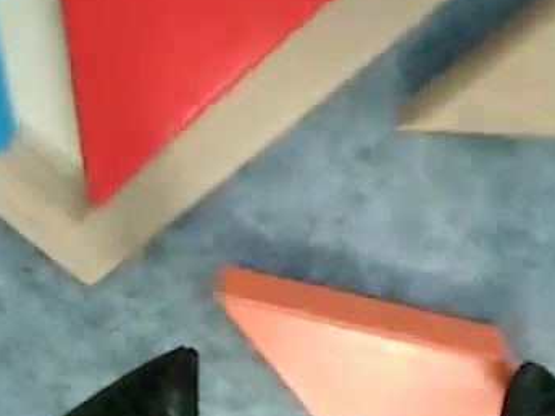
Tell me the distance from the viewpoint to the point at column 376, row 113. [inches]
4.2 inches.
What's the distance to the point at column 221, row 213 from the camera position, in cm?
12.0 centimeters.
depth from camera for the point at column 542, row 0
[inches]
3.7 inches.
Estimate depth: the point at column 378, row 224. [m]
0.117 meters.
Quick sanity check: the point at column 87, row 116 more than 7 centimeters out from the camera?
Yep.
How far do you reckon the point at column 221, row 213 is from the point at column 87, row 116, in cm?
2.8 centimeters.
